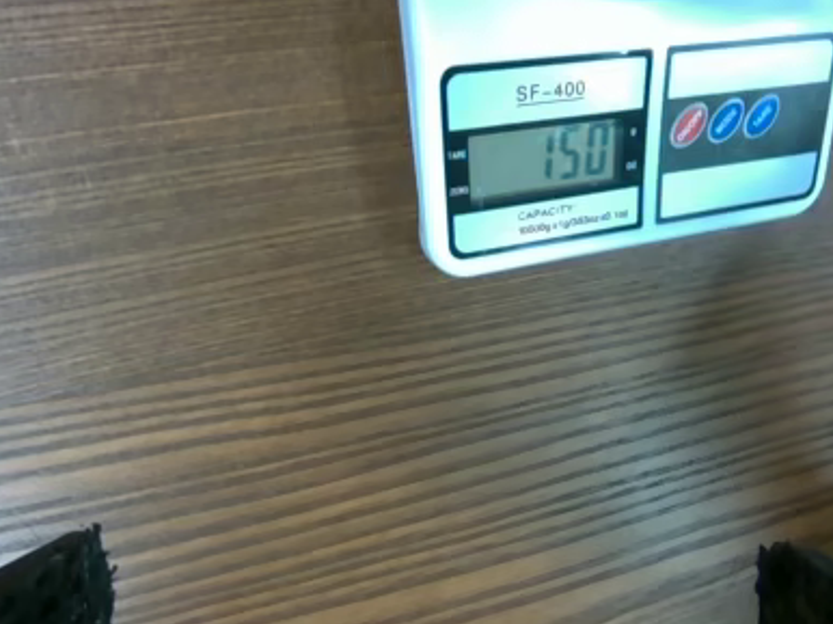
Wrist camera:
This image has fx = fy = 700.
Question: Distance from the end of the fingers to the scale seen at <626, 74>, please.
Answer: 16.5 centimetres

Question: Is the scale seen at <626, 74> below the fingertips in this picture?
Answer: no

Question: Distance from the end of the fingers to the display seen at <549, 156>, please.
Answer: 14.5 centimetres

